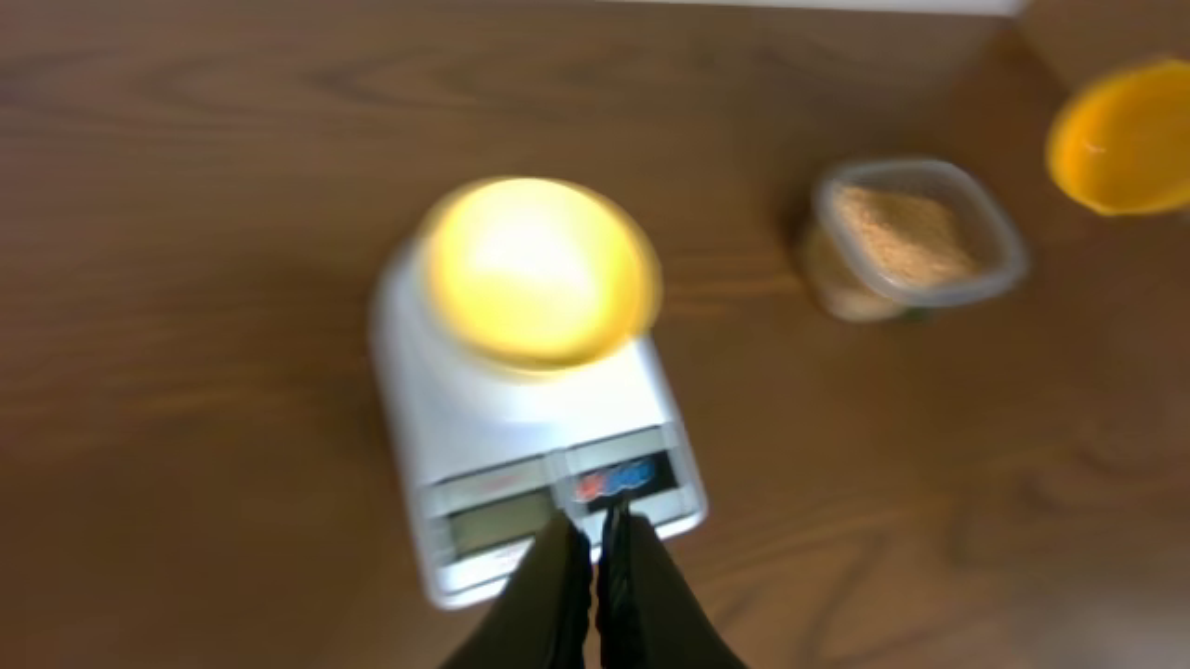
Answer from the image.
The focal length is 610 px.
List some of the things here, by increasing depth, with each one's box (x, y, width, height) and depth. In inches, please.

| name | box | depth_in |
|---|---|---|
| yellow bowl | [1047, 59, 143, 157] | 11.5 |
| white kitchen scale | [372, 245, 335, 363] | 12.8 |
| yellow bowl | [426, 178, 234, 194] | 14.2 |
| clear plastic container | [803, 160, 225, 161] | 17.1 |

